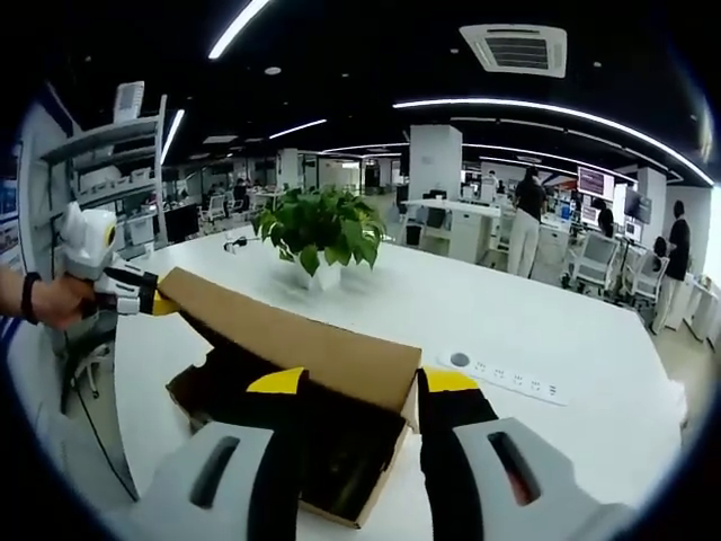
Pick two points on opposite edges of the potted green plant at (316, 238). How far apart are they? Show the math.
Actual size: about 25.7 cm
Opposite edges: (292, 261), (361, 199)
Size in the image = sqrt((361 - 292)^2 + (261 - 199)^2) = 93 px
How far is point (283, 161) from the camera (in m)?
5.59
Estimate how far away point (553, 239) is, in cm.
201.7
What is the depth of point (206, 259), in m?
0.94
